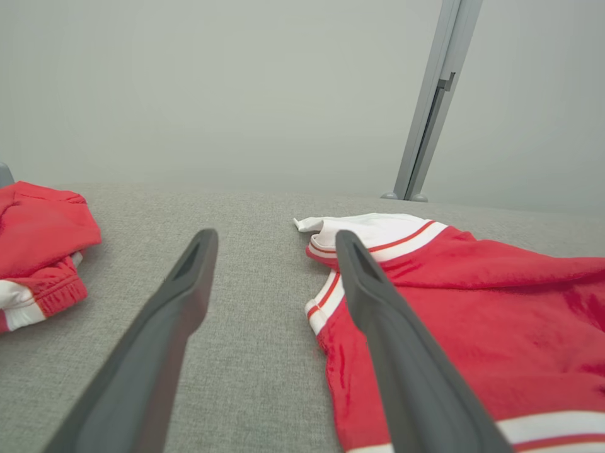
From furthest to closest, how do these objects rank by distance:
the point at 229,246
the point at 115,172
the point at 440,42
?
the point at 115,172, the point at 440,42, the point at 229,246

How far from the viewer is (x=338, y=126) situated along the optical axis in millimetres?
634

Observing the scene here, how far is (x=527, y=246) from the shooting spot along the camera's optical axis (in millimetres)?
330

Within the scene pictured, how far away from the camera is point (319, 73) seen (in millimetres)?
581

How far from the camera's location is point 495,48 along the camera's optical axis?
0.558 m

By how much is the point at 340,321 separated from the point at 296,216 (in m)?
0.161

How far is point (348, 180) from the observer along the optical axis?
70.0cm

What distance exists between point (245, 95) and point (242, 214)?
36.3 cm

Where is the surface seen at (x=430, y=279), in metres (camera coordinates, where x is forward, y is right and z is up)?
(0.253, 0.102, -0.043)

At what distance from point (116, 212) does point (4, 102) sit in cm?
58.8

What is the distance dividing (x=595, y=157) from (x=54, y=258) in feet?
3.070

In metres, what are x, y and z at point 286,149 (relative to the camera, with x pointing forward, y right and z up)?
(0.663, -0.036, 0.166)

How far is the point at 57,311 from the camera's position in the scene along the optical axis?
18.6cm

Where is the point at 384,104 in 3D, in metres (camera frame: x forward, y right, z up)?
(0.611, 0.162, 0.242)

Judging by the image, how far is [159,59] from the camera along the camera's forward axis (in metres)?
0.568

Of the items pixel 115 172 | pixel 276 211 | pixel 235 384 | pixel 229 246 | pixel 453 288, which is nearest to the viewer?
pixel 235 384

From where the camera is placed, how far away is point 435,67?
0.577m

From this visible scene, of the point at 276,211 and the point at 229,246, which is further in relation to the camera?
the point at 276,211

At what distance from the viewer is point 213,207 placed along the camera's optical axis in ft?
1.159

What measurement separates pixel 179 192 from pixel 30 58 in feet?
1.718

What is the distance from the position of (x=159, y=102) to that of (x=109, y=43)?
0.135m

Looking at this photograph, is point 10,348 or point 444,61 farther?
point 444,61

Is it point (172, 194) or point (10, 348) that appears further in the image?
point (172, 194)
